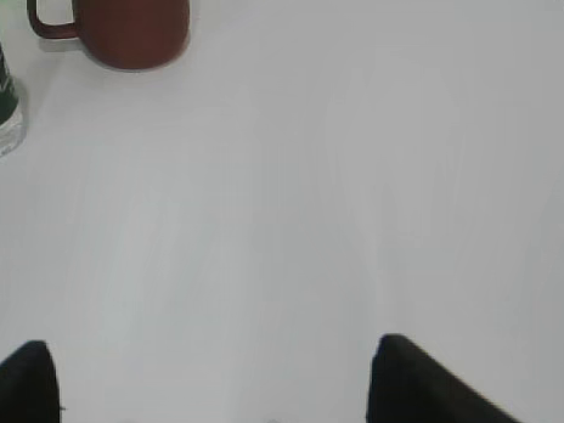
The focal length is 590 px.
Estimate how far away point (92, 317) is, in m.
0.28
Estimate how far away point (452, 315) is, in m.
0.28
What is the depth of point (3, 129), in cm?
33.3
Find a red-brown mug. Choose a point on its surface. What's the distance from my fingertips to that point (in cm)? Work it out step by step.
Where the fingertips would meet: at (218, 384), depth: about 12.1 cm
Red-brown mug: at (133, 29), depth: about 37.3 cm
Forward = object depth - fingertip depth = 37.3 - 12.1 = 25.2 cm
Right of the fingertips: about -5.5 cm
Down from the fingertips: about -16.9 cm
Distance = sqrt(forward^2 + right^2 + down^2) = sqrt(25.2^2 + (-5.5)^2 + (-16.9)^2) = 30.8 cm
